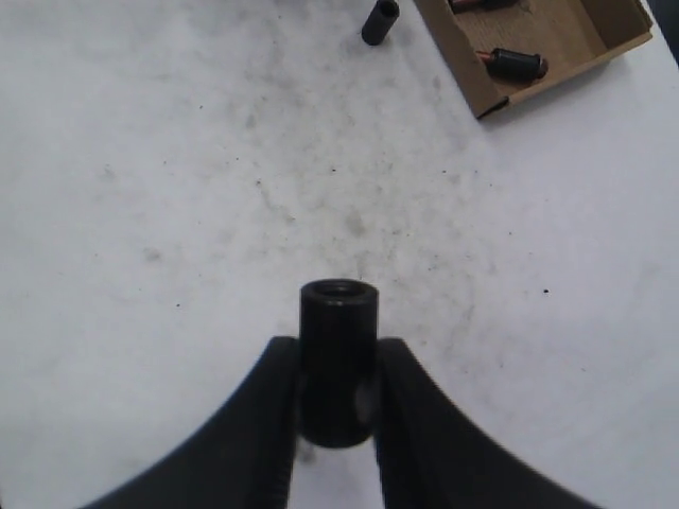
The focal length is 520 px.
What's the depth of the black sleeve at pixel column 337, row 312 in this frame in centimeters? Answer in JSON. Answer: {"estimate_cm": 10.9}
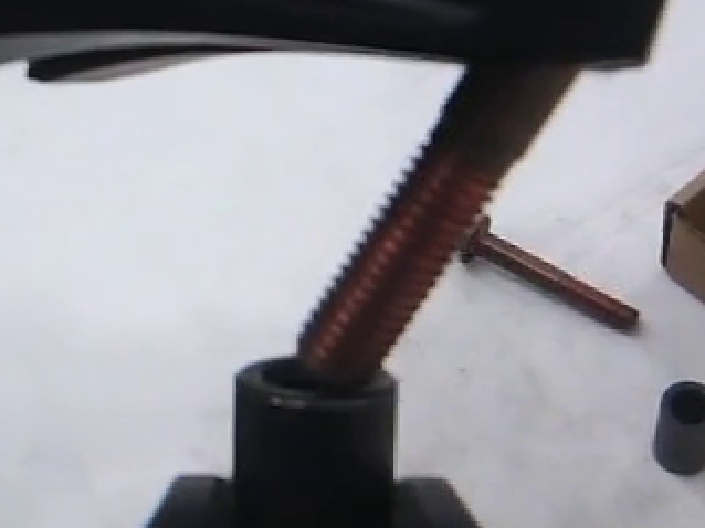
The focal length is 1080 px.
What's the depth of the sleeve at pixel column 314, row 436 in this frame in centimeters? Answer in JSON. Answer: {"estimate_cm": 10.9}
